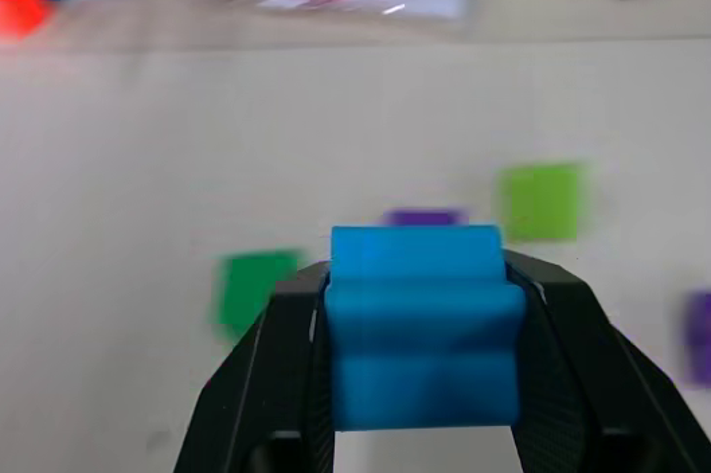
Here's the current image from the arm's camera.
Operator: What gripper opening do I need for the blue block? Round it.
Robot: 3 cm
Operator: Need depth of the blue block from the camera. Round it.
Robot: 7 cm
